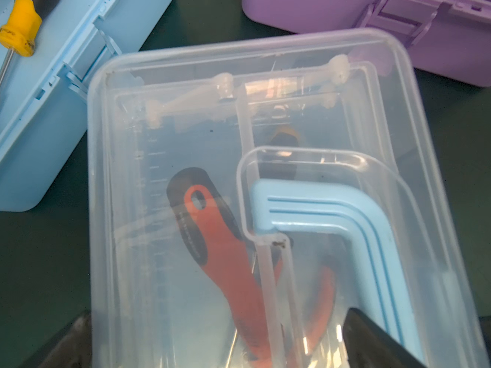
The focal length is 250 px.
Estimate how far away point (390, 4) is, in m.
0.18
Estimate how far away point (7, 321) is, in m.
0.20
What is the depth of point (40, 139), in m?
0.19
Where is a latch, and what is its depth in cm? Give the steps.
Pixel: (404, 12)
Edge pixels: (377, 2), (430, 24)
Apparent size = sqrt((430 - 377)**2 + (24 - 2)**2) = 57 px
Actual size ~ 4.3 cm
Depth = focal length * actual size / apparent size = 250 * 4.3 / 57 = 18.9 cm
